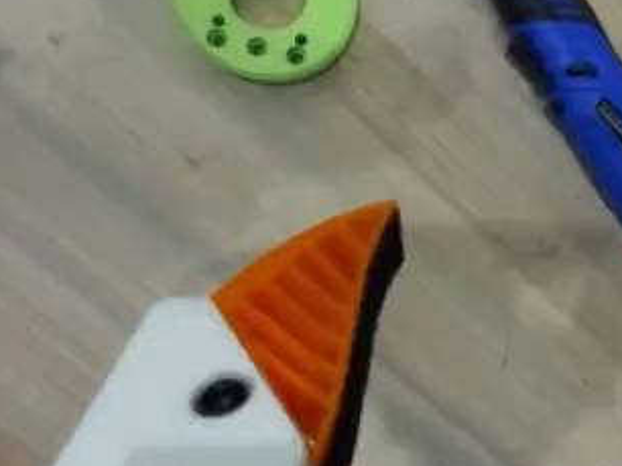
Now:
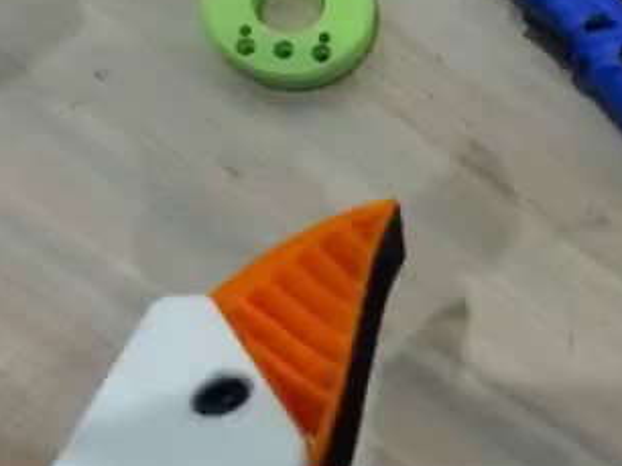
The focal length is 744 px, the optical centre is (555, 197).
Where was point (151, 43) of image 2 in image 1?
[115, 13]
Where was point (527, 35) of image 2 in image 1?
[506, 57]
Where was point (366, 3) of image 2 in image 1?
[349, 6]
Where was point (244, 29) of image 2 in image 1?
[218, 19]
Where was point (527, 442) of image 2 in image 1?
[449, 452]
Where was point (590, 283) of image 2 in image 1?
[530, 312]
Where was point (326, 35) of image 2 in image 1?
[303, 37]
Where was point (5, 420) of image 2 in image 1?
out of view
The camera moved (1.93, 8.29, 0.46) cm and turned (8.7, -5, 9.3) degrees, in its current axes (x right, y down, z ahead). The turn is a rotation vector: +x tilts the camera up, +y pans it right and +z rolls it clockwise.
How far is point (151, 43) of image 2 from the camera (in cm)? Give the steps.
Same point in image 1: (115, 13)
Lens distortion: small
With the camera's turn undone = (115, 13) rotated by (-8.7, 5, -9.3) degrees = (192, 198)
Parallax in y = 198 - 43 = 155 px
Pixels from centre = 198 - 197 = 1 px
Depth = (focal length * move down - pixels from centre * move ahead) / parallax = (744 * 8.29 - 1 * 0.46) / 155 = (6167.76 - 0.46) / 155 = 6167.3 / 155 = 39.8 cm
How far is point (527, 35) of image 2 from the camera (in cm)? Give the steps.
Same point in image 1: (506, 57)
Lens distortion: small
With the camera's turn undone = (506, 57) rotated by (-8.7, 5, -9.3) degrees = (559, 176)
Parallax in y = 176 - 35 = 141 px
Pixels from centre = 176 - 197 = -21 px
Depth = (focal length * move down - pixels from centre * move ahead) / parallax = (744 * 8.29 - (-21) * 0.46) / 141 = (6167.76 - (-9.66)) / 141 = 6177.42 / 141 = 43.8 cm
